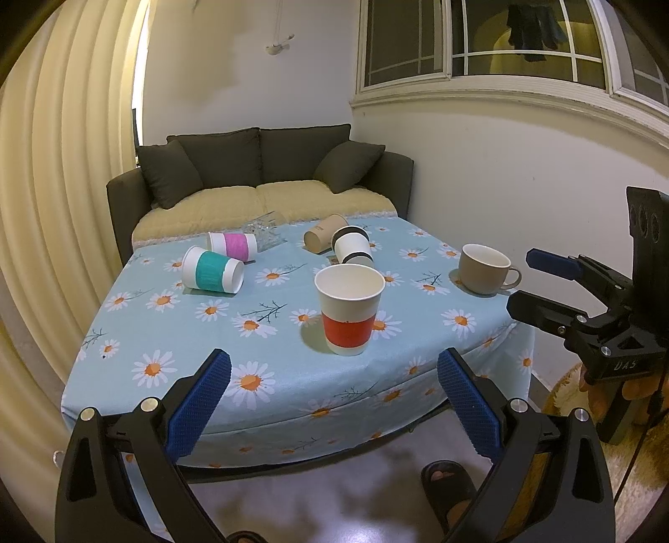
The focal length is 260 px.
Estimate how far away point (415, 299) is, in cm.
40.8
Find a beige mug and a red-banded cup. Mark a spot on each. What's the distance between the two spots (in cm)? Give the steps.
Beige mug: at (484, 268), depth: about 38.9 cm
Red-banded cup: at (349, 289), depth: about 28.2 cm
Difference in the image plane: about 24.0 cm
Depth difference = 38.9 - 28.2 = 10.7 cm
Distance = sqrt(difference in the image plane^2 + depth difference^2) = sqrt(24.0^2 + 10.7^2) = 26.3 cm
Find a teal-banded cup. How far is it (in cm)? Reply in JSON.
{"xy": [208, 270], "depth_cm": 36.6}
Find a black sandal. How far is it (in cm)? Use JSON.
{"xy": [454, 485], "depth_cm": 40.1}
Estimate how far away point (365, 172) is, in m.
1.17
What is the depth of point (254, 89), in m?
1.20
